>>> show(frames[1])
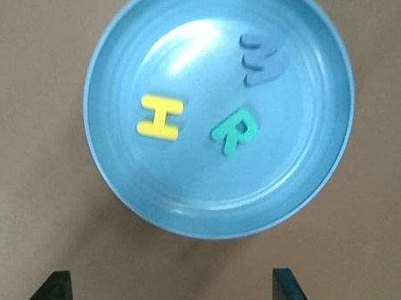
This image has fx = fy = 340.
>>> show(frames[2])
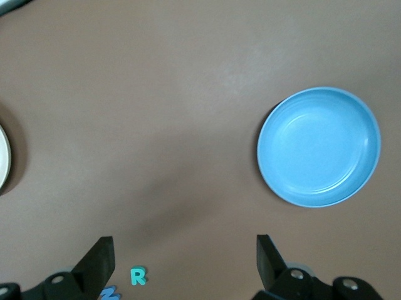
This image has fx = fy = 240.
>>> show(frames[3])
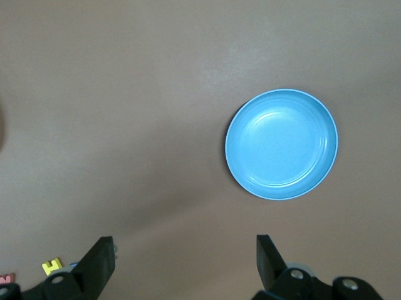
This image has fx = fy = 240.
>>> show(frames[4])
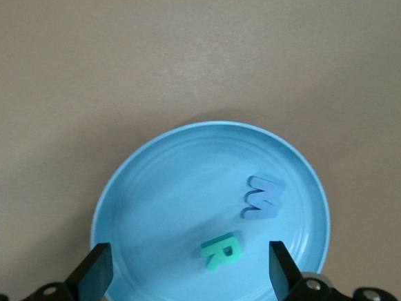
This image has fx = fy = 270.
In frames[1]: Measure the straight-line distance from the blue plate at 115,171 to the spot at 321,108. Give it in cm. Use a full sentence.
The distance from the blue plate at 115,171 to the spot at 321,108 is 16.7 cm.
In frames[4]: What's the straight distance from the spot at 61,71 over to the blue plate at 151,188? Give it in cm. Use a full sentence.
Between the spot at 61,71 and the blue plate at 151,188, the distance is 11.7 cm.
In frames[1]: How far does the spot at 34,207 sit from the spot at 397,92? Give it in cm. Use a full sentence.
The 3D distance between the spot at 397,92 and the spot at 34,207 comes to 31.4 cm.
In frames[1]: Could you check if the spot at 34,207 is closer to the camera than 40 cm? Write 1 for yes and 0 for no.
1
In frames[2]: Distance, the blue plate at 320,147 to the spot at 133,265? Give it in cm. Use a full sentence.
The distance of the blue plate at 320,147 from the spot at 133,265 is about 40.1 cm.
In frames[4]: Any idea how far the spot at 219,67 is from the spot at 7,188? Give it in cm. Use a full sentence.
The estimated distance from the spot at 7,188 to the spot at 219,67 is 20.1 cm.
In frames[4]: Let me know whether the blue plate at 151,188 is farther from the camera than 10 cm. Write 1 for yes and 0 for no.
1
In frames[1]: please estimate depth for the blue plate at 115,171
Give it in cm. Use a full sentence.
The camera sees the blue plate at 115,171 at a depth of 25.7 cm.
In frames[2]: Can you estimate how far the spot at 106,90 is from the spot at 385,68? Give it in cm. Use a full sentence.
Going straight from the spot at 385,68 to the spot at 106,90 covers 46.7 cm.
